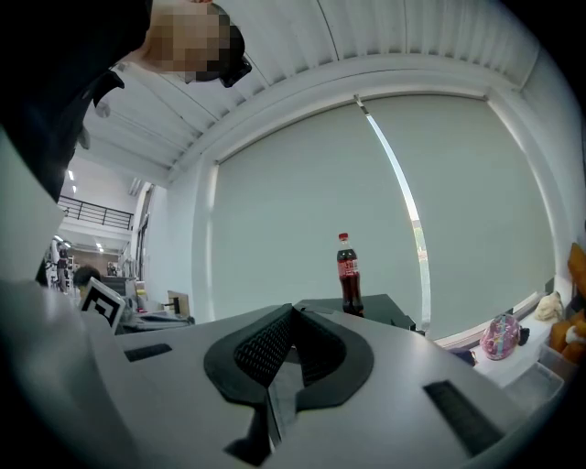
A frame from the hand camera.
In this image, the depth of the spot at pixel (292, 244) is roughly 93.4 cm.
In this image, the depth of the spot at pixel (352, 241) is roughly 78.6 cm.
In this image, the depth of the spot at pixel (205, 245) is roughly 124.9 cm.
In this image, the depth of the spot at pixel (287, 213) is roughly 98.4 cm.
